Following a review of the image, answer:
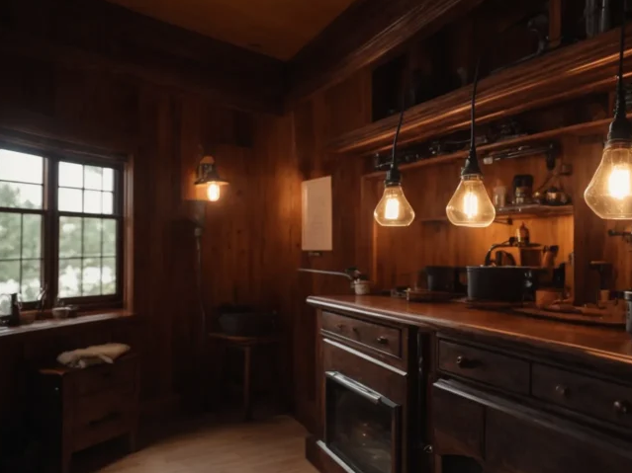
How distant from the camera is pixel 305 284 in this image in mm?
4090

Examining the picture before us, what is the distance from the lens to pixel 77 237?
396 centimetres

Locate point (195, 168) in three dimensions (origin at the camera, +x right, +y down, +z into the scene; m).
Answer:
(-0.99, -0.57, 4.43)

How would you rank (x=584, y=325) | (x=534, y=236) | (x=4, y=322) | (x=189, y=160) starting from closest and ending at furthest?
(x=584, y=325) → (x=534, y=236) → (x=4, y=322) → (x=189, y=160)

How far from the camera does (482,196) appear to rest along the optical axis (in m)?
2.11

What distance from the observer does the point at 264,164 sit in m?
4.73

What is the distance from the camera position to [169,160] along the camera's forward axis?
169 inches

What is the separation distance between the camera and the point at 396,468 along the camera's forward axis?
235 cm

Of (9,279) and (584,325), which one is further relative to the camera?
(9,279)

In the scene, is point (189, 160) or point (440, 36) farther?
point (189, 160)

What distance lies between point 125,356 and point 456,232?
228 centimetres

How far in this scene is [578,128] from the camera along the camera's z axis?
2.36 meters

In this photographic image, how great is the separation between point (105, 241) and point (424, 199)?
7.93 feet

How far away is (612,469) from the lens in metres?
1.41

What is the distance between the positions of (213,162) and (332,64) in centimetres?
126

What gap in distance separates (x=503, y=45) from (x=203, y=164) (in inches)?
96.3

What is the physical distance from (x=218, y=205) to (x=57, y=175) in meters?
1.24

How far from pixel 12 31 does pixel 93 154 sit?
3.37ft

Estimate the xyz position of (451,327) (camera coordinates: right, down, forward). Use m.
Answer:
(0.53, 0.35, 2.02)

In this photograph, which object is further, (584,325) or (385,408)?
(385,408)

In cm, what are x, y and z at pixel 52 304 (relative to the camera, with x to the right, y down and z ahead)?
(-183, 48, 383)

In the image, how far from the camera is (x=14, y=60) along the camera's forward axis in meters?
3.45

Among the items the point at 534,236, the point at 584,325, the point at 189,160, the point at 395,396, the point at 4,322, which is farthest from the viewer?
the point at 189,160
